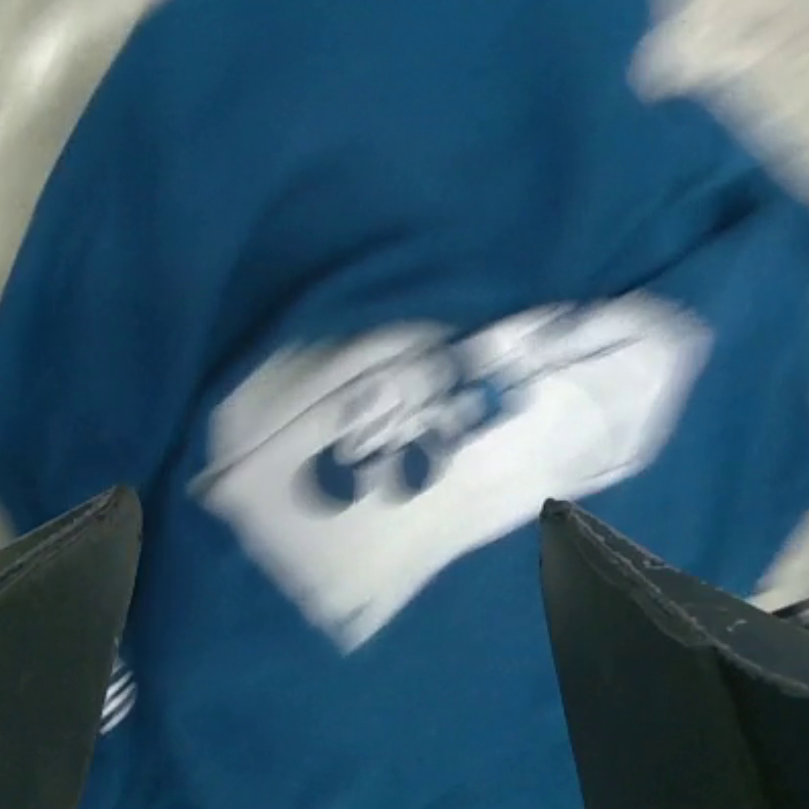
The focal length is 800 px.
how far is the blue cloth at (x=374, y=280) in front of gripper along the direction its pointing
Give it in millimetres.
Approx. 142 millimetres.
